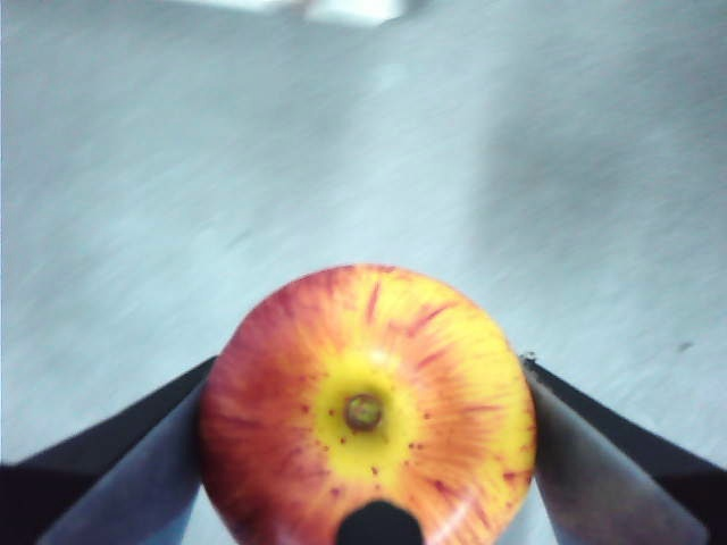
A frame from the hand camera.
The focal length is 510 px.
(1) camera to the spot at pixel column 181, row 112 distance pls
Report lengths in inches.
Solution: 12.3 in.
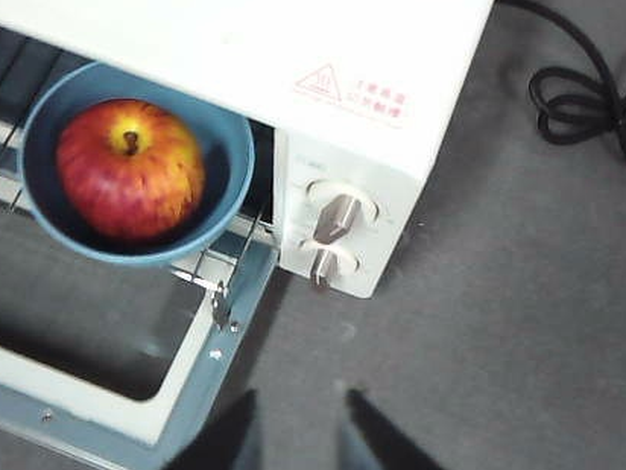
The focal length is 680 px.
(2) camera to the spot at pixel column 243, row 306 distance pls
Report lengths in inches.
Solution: 16.7 in.
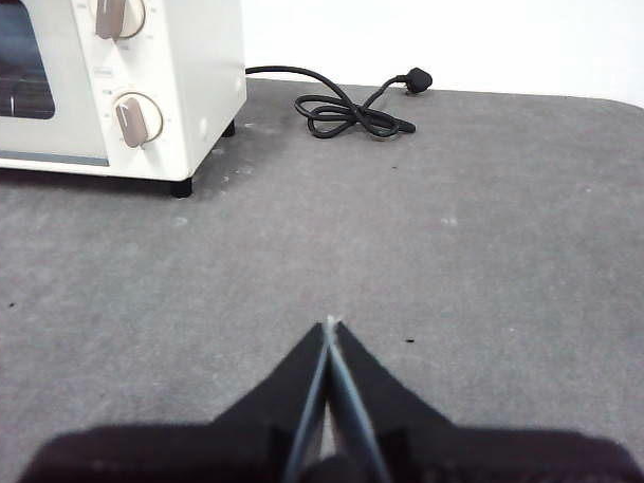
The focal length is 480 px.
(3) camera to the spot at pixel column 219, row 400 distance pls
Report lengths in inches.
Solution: 9.8 in.
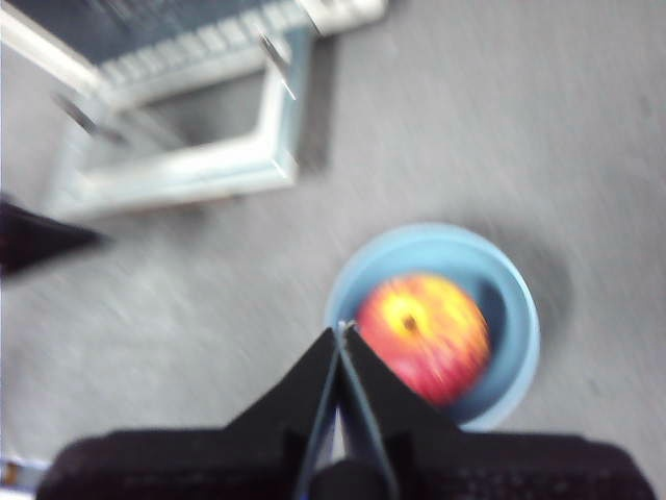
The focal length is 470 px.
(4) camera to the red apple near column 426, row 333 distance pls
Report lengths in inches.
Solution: 9.9 in.
